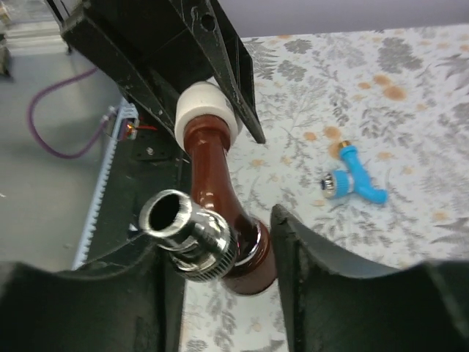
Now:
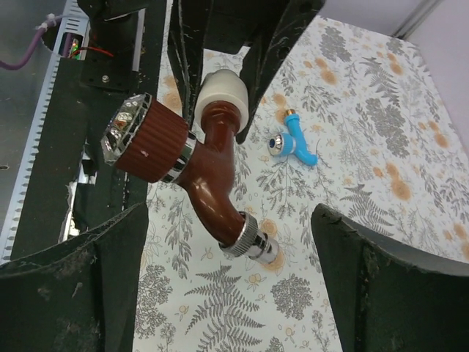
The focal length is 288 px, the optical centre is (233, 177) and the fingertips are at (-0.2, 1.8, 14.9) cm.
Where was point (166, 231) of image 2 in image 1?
[208, 299]
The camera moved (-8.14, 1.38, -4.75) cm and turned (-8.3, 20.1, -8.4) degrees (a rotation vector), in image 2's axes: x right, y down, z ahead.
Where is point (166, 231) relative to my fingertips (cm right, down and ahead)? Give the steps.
Match in image 1: (208, 299)
Lens distortion: small
Without the rotation = (208, 299) rotated by (8.3, -20.1, 8.4) degrees = (86, 249)
Parallax in x = 86 - 166 = -80 px
Pixels from centre = 86 - 233 = -147 px
Depth = (focal length * move right - pixels from centre * move ahead) / parallax = (288 * (-8.14) - (-147) * (-4.75)) / (-80) = (-2344.32 - 698.25) / (-80) = -3042.57 / (-80) = 38.0 cm
Right of the camera = (x - centre x) * depth / focal length = (166 - 233) * 38.0 / 288 = -8.8 cm
Down from the camera = (y - centre y) * depth / focal length = (231 - 177) * 38.0 / 288 = 7.1 cm
From the fingertips = (right, down, depth) - fingertips = (-8.8, 7.1, 38.0) - (-0.2, 1.8, 14.9) = (-8.6, 5.3, 23.1) cm
Between the fingers? no
